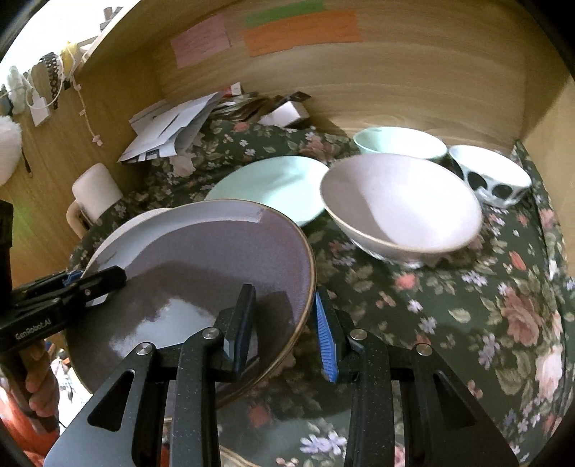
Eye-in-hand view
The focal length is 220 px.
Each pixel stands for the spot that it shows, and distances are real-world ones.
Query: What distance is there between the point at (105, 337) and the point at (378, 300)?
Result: Roughly 21.3 centimetres
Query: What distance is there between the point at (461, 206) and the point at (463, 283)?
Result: Roughly 7.6 centimetres
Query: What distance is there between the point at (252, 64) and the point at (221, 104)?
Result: Roughly 11.8 centimetres
